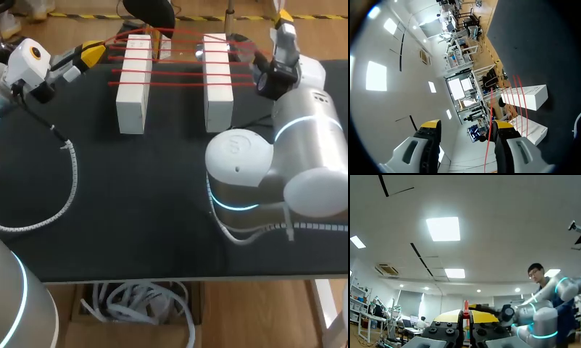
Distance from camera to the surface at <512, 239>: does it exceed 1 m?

yes

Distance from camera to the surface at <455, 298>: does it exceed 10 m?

no

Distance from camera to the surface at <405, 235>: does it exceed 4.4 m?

no

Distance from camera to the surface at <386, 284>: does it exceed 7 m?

no

